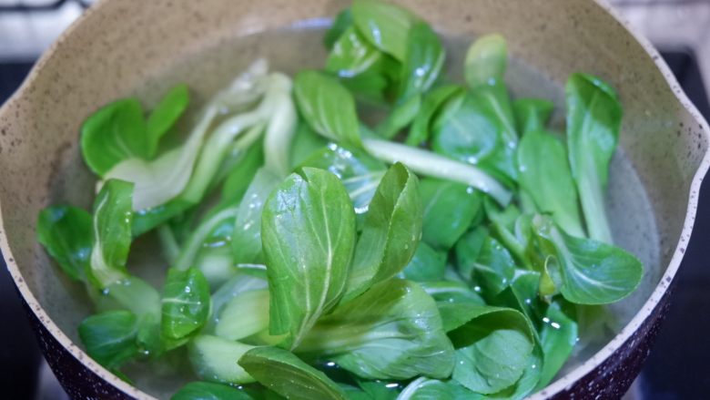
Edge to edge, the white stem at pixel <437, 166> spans 8 millimeters.
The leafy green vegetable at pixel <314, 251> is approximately 25 millimeters in width.
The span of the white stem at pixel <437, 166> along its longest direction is 58 millimeters.
